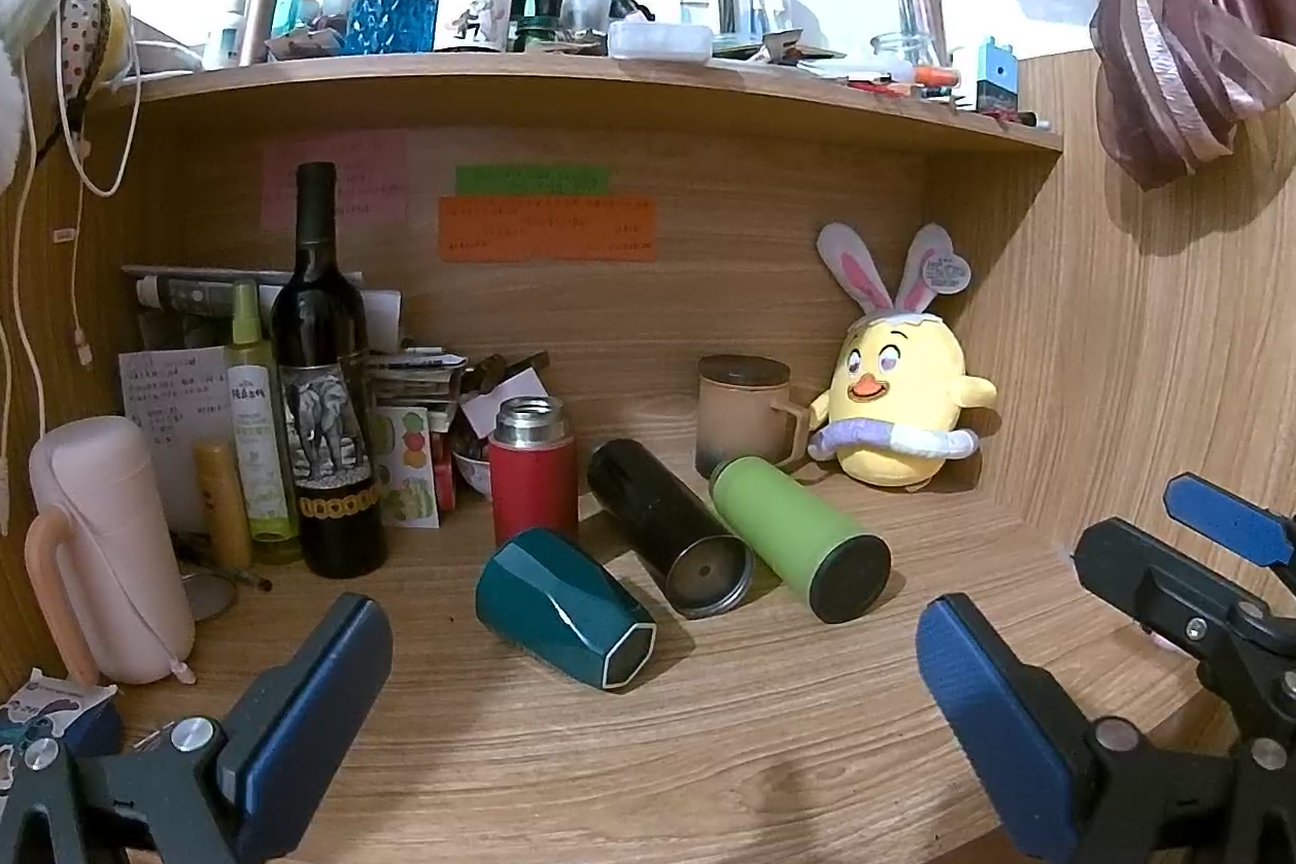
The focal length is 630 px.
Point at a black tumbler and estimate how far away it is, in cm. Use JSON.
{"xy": [672, 527], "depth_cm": 41.4}
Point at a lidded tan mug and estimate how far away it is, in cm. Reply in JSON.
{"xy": [747, 413], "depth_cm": 58.2}
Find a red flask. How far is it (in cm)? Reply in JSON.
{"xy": [535, 469], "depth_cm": 40.6}
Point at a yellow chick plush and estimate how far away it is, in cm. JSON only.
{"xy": [897, 402], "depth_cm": 56.4}
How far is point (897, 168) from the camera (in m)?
0.642
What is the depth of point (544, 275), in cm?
58.8
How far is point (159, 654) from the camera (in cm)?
26.6
